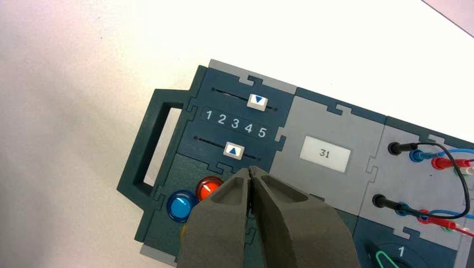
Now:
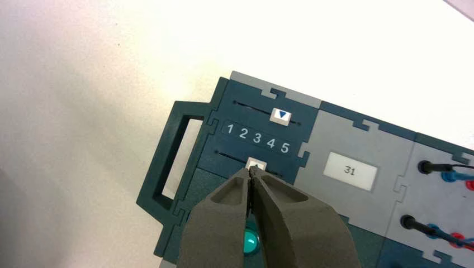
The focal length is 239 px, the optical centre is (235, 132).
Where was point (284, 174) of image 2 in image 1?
[261, 158]
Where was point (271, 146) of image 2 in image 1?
[249, 130]
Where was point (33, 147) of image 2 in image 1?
[12, 141]
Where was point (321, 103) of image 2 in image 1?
[297, 89]
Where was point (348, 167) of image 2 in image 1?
[323, 150]
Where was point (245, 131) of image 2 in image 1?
[223, 117]
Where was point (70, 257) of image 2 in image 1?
[51, 251]
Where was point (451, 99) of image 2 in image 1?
[422, 88]
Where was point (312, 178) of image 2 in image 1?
[288, 161]
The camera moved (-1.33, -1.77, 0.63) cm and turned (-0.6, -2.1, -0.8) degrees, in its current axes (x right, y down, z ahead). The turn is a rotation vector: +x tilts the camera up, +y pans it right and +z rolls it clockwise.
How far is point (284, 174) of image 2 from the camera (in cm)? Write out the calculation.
Same point in image 1: (261, 158)
Lens distortion: small
Without the rotation = (261, 158) rotated by (0.6, 2.1, 0.8) degrees = (270, 156)
Shift in y = 156 - 174 = -18 px
Pixels from centre = 156 - 132 = 24 px
Depth = (focal length × move down - pixels from centre × move ahead) / shift = (239 × (-1.77) - 24 × 0.63) / (-18) = (-423.03 - 15.12) / (-18) = -438.15 / (-18) = 24.3 cm
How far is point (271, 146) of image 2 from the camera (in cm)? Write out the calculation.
Same point in image 1: (249, 130)
Lens distortion: small
Without the rotation = (249, 130) rotated by (0.6, 2.1, 0.8) degrees = (258, 128)
Shift in y = 128 - 146 = -18 px
Pixels from centre = 128 - 132 = -4 px
Depth = (focal length × move down - pixels from centre × move ahead) / shift = (239 × (-1.77) - (-4) × 0.63) / (-18) = (-423.03 - (-2.52)) / (-18) = -420.51 / (-18) = 23.4 cm
